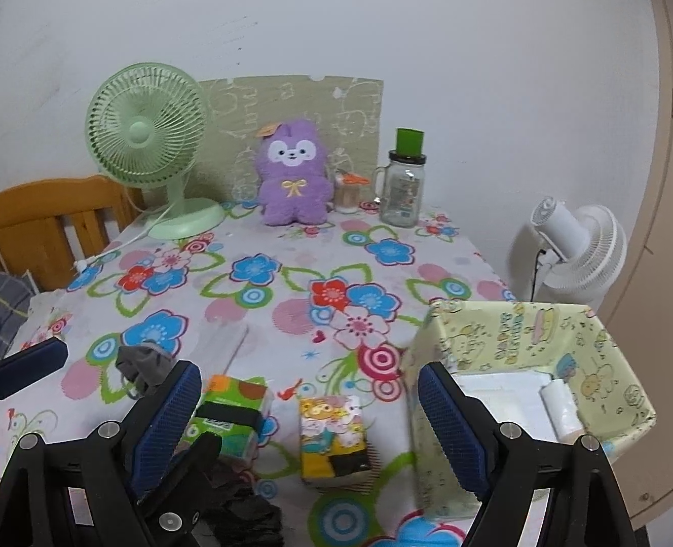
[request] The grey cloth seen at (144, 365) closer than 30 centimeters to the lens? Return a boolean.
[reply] true
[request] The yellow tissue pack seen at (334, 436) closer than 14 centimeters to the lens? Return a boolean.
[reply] false
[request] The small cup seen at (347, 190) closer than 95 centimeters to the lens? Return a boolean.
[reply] true
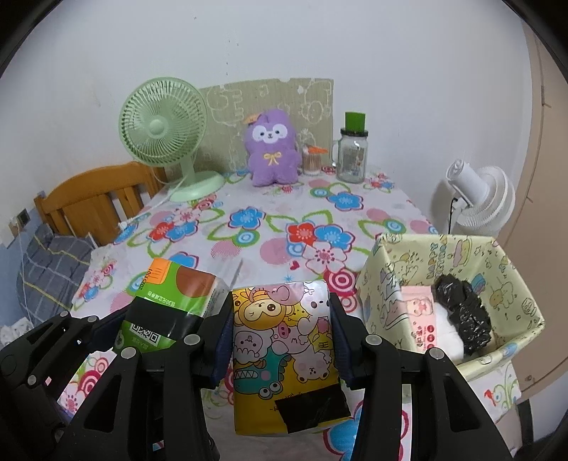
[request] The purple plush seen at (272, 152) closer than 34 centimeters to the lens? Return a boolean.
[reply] false
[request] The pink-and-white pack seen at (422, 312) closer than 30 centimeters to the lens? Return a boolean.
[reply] true
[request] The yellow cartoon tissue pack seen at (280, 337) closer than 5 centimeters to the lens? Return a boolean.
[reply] false
